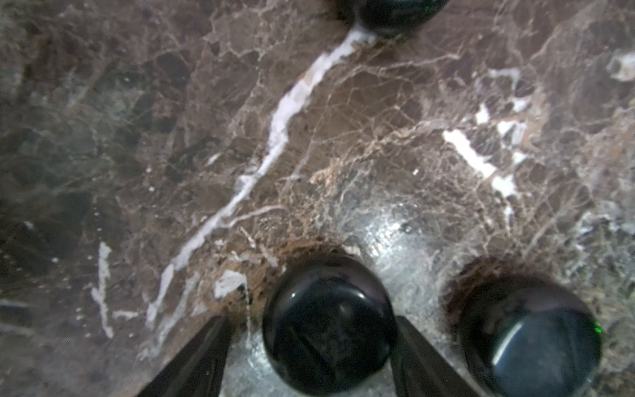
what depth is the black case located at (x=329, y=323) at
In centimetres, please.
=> 8 centimetres
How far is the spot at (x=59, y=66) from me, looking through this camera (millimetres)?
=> 79 millimetres
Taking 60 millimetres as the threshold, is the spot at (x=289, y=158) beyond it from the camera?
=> Yes
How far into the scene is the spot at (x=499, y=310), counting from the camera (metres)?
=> 0.09 metres
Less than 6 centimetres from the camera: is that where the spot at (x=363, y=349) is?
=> No
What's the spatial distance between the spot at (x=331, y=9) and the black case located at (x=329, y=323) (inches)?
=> 4 inches
